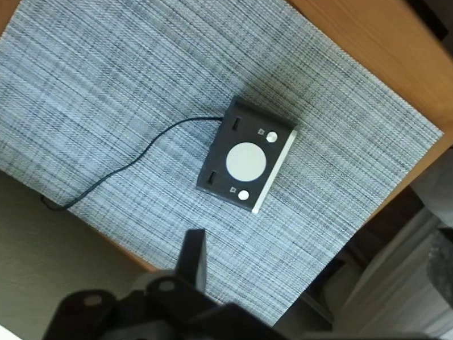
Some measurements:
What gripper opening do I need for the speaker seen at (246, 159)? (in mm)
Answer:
~70 millimetres
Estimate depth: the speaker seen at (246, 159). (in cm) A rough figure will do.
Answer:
~41 centimetres
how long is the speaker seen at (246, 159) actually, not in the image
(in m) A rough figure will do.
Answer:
~0.10 metres
